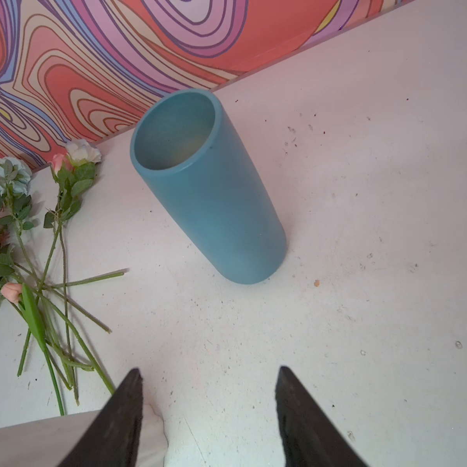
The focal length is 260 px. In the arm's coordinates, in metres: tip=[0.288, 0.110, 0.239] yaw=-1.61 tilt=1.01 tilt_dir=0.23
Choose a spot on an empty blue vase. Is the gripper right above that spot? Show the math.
Empty blue vase: pixel (210, 193)
Spot straight below the gripper: (291, 385)
Gap right in the image: about -0.017 m
Gap up in the image: about 0.110 m
Image right, in the arm's axes = (cos(yaw), sin(yaw)) = (cos(-1.61), sin(-1.61)) = (-0.039, -0.999)
Image up, in the arm's axes = (-sin(yaw), cos(yaw)) = (0.999, -0.039)
Move = gap right * image right + gap up * image up = -0.017 * (-0.039, -0.999) + 0.110 * (0.999, -0.039) = (0.111, 0.013) m
Target = tip + move = (0.288, 0.110) + (0.111, 0.013) = (0.399, 0.123) m
Distance to move = sqrt(0.111^2 + 0.013^2) = 0.112 m
Lined up (within 0.02 m)? 0.112 >= 0.02, so no
